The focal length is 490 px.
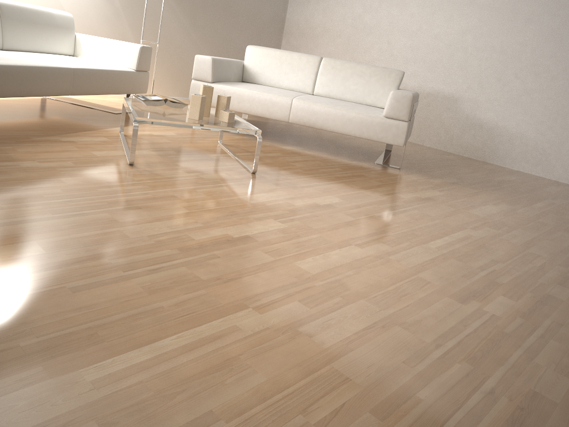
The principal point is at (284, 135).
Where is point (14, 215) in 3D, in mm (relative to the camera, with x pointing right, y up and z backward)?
(-912, -270, -1645)

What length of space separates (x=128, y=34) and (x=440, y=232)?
3933 mm

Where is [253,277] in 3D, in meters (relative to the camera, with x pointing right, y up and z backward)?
(-0.09, -0.44, -1.50)

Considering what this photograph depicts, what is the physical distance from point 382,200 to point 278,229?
924 mm

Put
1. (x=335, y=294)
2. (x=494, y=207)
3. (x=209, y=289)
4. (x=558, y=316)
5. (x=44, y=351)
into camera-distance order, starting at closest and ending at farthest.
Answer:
(x=44, y=351)
(x=209, y=289)
(x=335, y=294)
(x=558, y=316)
(x=494, y=207)

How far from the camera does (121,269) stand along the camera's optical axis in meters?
1.40

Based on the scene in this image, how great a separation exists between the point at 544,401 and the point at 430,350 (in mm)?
266

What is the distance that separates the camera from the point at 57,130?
2.99 meters

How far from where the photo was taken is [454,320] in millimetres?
1442

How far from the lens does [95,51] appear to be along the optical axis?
395cm

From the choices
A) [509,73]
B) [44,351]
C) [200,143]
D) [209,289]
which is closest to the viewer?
[44,351]

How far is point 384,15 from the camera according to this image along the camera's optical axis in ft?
18.5

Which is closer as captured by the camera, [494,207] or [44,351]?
[44,351]

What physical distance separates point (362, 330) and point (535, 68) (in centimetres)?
406

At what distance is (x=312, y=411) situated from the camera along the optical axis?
96cm

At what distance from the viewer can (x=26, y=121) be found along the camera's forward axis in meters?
3.10

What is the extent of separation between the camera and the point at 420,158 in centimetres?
435

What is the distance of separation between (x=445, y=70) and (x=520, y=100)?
2.68ft

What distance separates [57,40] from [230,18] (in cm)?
253

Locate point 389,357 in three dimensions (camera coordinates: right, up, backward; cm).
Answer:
(26, -55, -119)

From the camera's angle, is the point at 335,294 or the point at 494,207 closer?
the point at 335,294

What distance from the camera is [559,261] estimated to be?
2155 mm

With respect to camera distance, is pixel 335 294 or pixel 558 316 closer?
pixel 335 294
